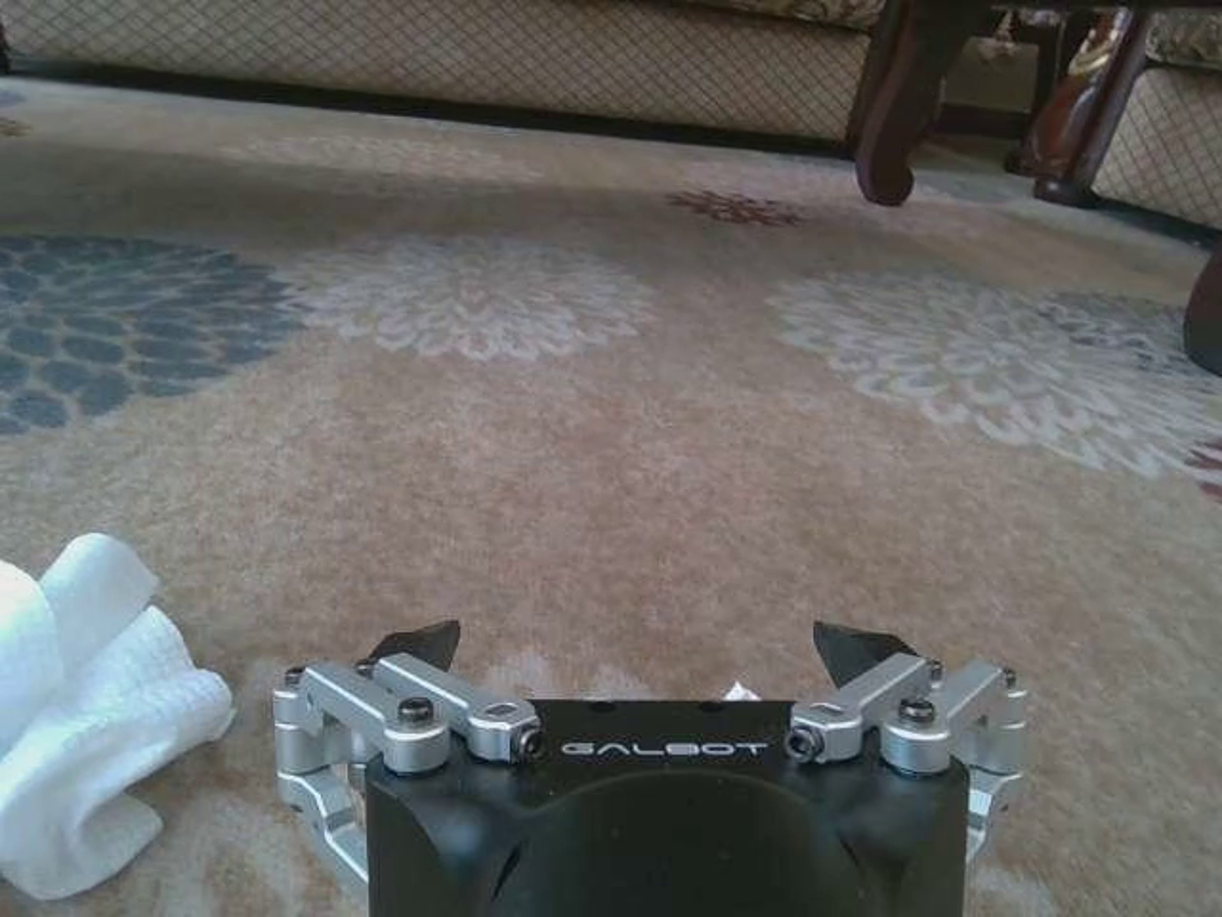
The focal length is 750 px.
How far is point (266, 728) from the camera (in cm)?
26.1
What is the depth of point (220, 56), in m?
1.375
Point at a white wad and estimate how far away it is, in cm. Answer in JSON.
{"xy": [86, 707], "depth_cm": 21.6}
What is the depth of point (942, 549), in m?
0.401
